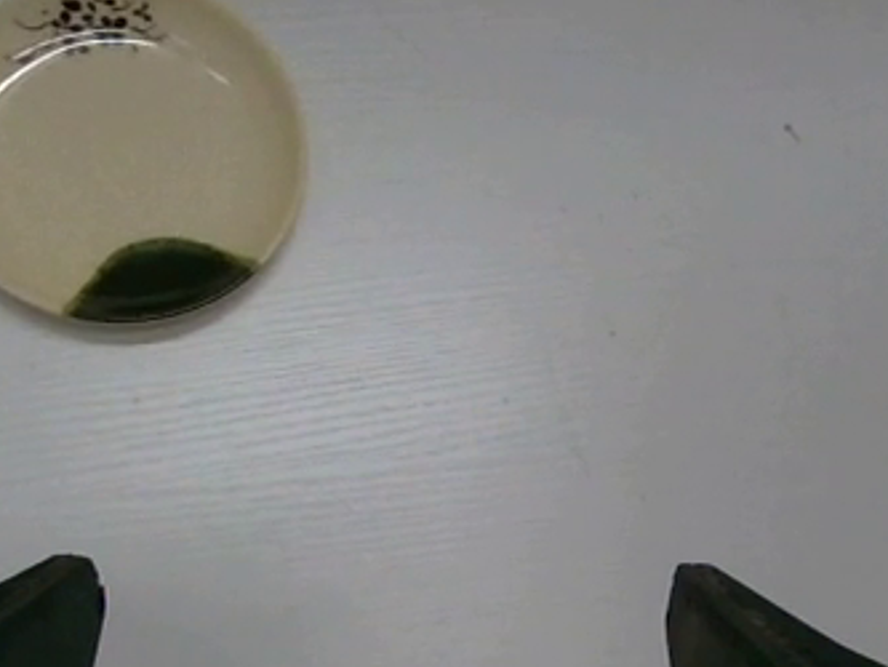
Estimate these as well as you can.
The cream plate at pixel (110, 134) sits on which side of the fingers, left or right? Left
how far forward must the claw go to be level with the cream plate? 29.6 centimetres
